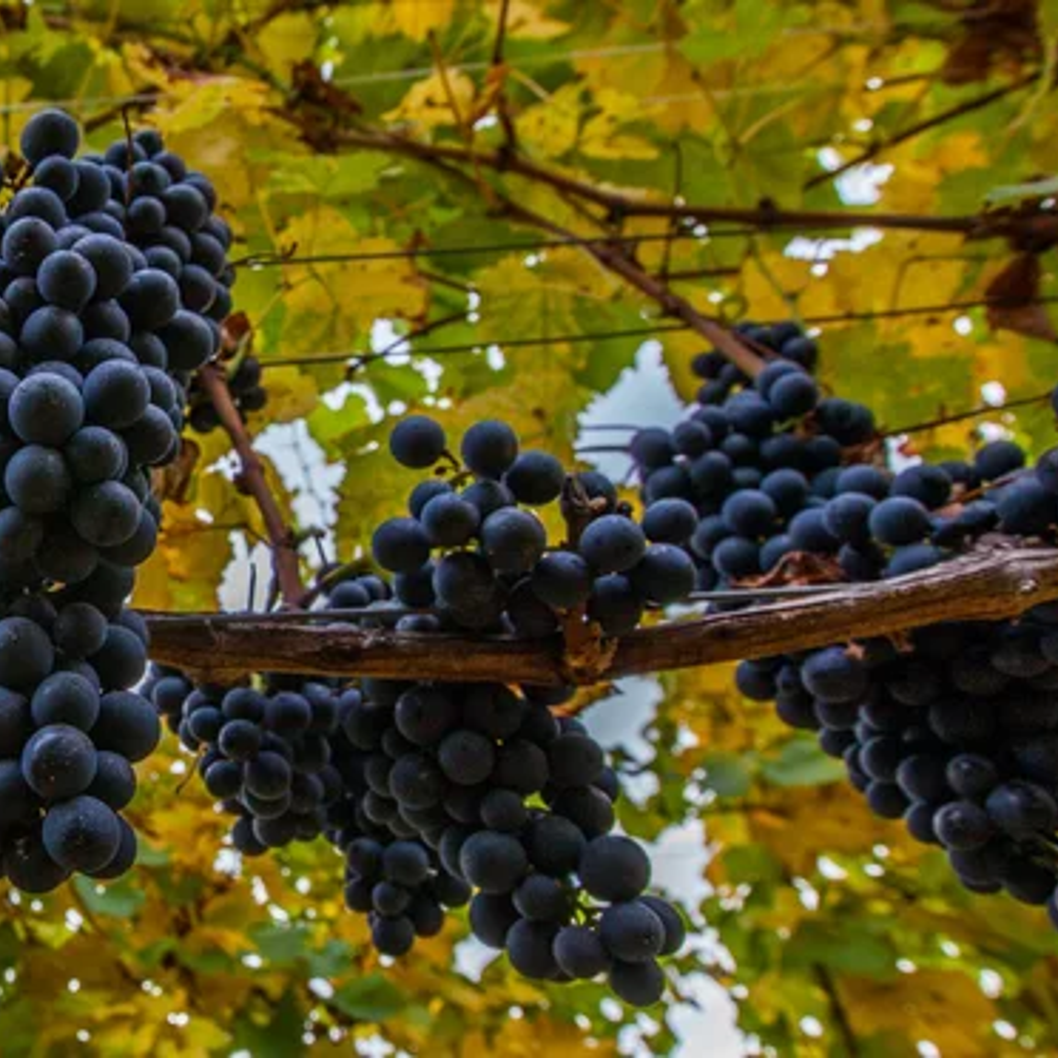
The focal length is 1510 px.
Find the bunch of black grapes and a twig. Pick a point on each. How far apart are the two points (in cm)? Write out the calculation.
Bunch of black grapes: pixel (44, 487), depth ≈ 34.7 cm
Twig: pixel (257, 487), depth ≈ 55.4 cm
Offset across the image ≈ 2.3 cm
Depth offset = 55.4 - 34.7 = 20.7 cm
Total distance = sqrt(offset across the image^2 + depth offset^2) = sqrt(2.3^2 + 20.7^2) = 20.8 cm
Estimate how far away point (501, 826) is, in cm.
43.6
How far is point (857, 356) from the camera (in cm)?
70.5
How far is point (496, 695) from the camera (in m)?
0.443
